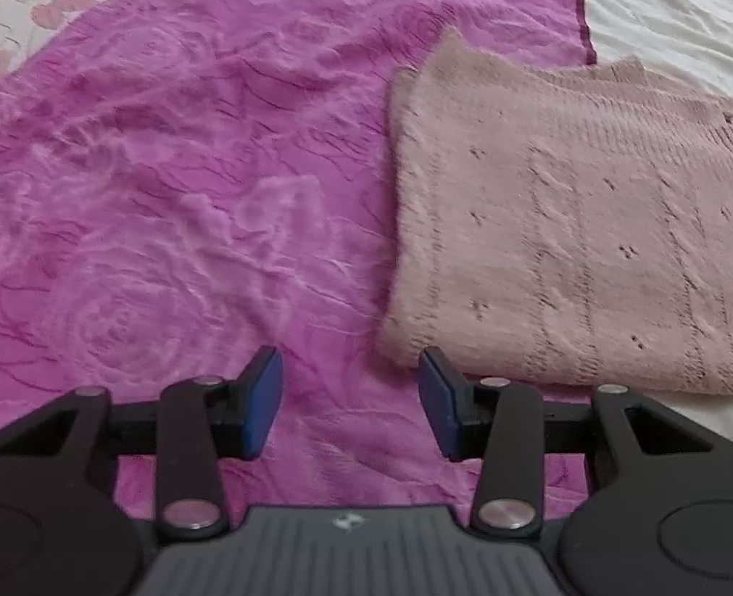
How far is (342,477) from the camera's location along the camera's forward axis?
0.190 m

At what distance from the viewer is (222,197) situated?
0.257m

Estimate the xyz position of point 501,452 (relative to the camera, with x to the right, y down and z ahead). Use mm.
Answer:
(20, 24, 78)

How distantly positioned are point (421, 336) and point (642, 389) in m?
0.104

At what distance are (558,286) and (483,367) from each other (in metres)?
0.055

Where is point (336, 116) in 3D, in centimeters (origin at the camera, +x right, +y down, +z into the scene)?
(-1.7, -10.3, 29.4)

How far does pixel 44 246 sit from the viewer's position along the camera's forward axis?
0.237 meters

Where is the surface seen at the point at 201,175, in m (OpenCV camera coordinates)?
(-0.086, -0.063, 0.266)

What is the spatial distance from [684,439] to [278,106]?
0.286 meters

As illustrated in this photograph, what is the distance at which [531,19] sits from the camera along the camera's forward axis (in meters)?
0.380

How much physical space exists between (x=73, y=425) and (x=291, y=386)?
0.127 metres

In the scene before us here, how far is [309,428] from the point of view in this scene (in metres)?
0.198

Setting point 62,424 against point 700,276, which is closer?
point 62,424

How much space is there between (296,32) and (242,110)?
0.292ft

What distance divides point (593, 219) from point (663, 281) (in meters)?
0.048

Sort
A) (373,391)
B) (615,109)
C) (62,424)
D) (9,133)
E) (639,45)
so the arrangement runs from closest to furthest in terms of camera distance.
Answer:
1. (62,424)
2. (373,391)
3. (9,133)
4. (615,109)
5. (639,45)

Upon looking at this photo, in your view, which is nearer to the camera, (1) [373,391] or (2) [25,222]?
(1) [373,391]

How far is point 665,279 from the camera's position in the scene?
234 millimetres

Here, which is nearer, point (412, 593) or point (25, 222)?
point (412, 593)

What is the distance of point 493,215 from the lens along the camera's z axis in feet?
0.818

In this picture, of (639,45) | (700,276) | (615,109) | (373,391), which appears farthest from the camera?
(639,45)

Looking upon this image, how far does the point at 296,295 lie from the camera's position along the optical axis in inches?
8.86

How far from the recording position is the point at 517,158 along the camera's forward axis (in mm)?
275
